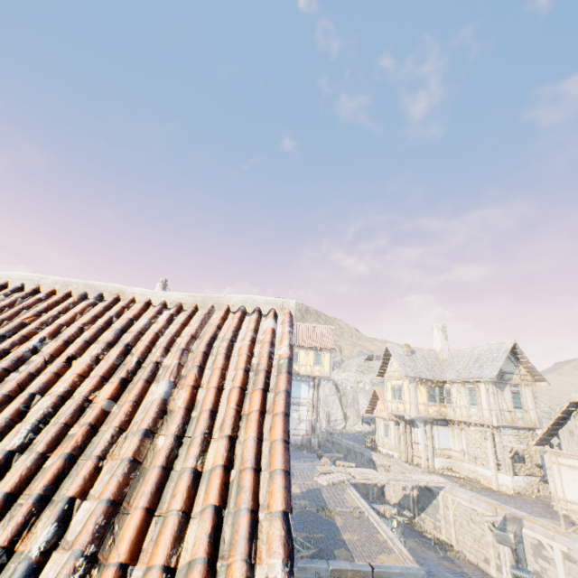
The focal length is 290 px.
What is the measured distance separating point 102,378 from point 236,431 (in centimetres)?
116

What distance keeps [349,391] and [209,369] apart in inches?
2695

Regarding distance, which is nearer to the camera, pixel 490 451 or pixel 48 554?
pixel 48 554

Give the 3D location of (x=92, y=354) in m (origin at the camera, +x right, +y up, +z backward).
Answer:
(-1.68, -0.56, -2.47)

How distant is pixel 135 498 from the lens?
158 cm

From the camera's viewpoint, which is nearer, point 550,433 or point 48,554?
point 48,554

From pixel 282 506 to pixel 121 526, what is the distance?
82 cm

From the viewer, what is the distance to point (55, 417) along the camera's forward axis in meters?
1.96

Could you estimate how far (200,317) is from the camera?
3.18 m

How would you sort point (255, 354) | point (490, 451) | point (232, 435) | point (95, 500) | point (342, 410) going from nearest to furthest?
point (95, 500)
point (232, 435)
point (255, 354)
point (490, 451)
point (342, 410)

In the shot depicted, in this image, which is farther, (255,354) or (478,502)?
(478,502)

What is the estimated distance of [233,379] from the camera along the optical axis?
2414 mm

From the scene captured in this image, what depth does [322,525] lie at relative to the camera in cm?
1196

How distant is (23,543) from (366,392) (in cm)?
6609

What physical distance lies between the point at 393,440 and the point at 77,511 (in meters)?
32.4

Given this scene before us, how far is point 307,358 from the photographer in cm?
3147

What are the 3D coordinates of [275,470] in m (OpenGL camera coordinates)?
(-0.08, -1.09, -1.73)

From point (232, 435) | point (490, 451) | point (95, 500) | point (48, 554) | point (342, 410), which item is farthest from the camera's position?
point (342, 410)

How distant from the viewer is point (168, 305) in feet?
11.3

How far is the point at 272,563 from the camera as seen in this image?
1.35m

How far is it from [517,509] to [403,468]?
344 inches

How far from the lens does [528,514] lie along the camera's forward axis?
15.1 meters

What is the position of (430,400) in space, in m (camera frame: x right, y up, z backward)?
(11.81, -9.32, -24.14)
